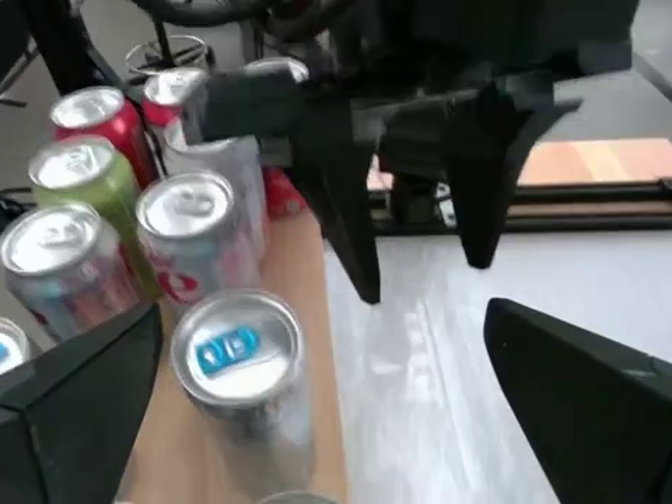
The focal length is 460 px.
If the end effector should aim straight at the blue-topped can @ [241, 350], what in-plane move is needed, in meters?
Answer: 0.027 m left, then 0.044 m down
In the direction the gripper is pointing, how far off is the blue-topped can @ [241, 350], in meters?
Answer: 0.058 m
